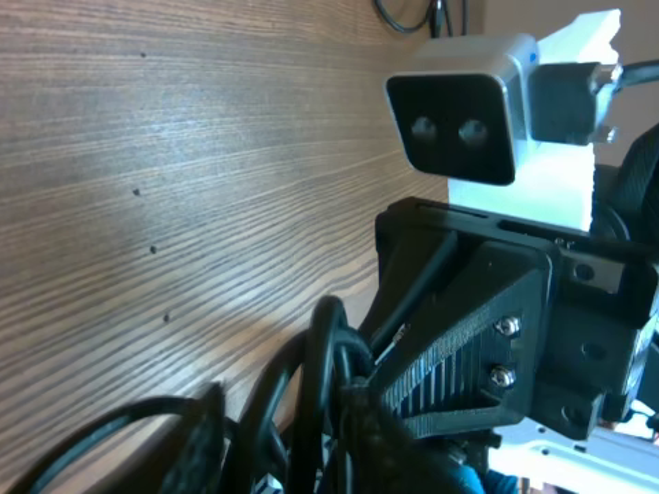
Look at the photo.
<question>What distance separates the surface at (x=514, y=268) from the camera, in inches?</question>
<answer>It's 5.6 in away.</answer>
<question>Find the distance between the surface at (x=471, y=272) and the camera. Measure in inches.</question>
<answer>Somewhere near 5.7 in.</answer>
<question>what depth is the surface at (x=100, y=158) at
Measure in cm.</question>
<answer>The depth is 23.7 cm.</answer>
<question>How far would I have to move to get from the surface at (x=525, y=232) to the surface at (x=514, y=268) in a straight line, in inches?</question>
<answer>Estimated: 1.1 in.</answer>
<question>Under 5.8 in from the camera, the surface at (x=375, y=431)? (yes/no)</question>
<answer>yes</answer>
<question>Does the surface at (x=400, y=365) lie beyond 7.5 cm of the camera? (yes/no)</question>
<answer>yes</answer>
